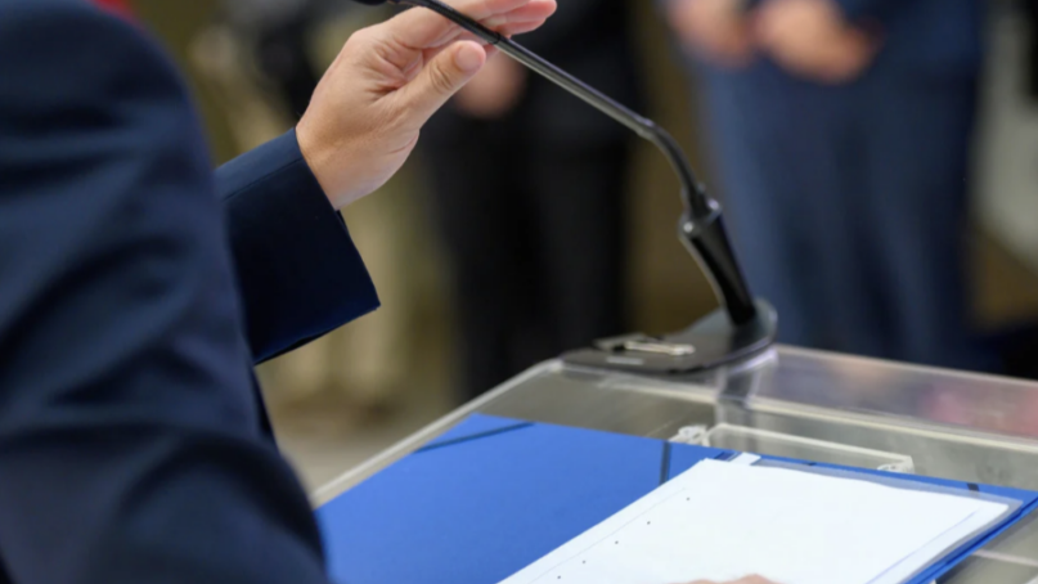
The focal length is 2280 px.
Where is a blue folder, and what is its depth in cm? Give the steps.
Location: (535, 515)
Edge pixels: (319, 515), (1036, 510)
Size in the image = √((1036 - 319)² + (515 - 510)²) = 717 px
Actual size ≈ 40.9 cm
Depth = focal length · actual size / size in the image = 2280 · 40.9 / 717 = 130.1 cm
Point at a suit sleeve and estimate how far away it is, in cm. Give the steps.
Location: (288, 250)
Edge pixels: (260, 147), (315, 337)
Size in the image = √((315 - 260)² + (337 - 147)²) = 198 px
Actual size ≈ 11.3 cm
Depth = focal length · actual size / size in the image = 2280 · 11.3 / 198 = 130.1 cm
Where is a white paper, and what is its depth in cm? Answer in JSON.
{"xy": [731, 546], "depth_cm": 118.3}
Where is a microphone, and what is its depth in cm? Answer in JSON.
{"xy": [697, 200], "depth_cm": 152.2}
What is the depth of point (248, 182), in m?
1.290
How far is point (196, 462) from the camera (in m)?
0.922
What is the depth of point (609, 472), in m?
1.321
